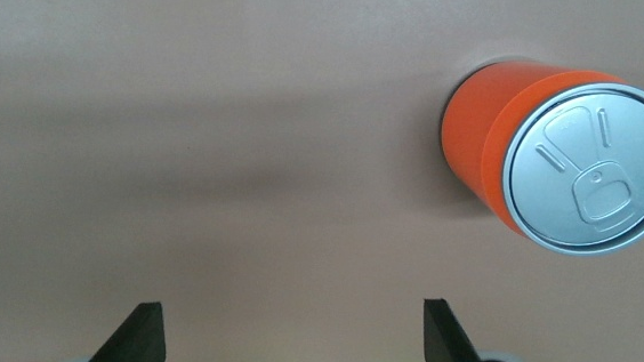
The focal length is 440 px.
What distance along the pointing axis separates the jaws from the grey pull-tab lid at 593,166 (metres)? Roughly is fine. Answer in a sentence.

The approach-axis offset between the TCP and the grey pull-tab lid at 593,166 is 0.24 metres.

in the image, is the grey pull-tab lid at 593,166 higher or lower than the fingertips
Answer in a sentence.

The grey pull-tab lid at 593,166 is higher in the image.

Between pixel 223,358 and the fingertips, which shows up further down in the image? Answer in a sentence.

In the image, pixel 223,358 appears further down.

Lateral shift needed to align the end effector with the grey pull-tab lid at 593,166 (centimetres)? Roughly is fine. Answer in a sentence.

The side-to-side move that centers the gripper on the grey pull-tab lid at 593,166 is 26 centimetres right.

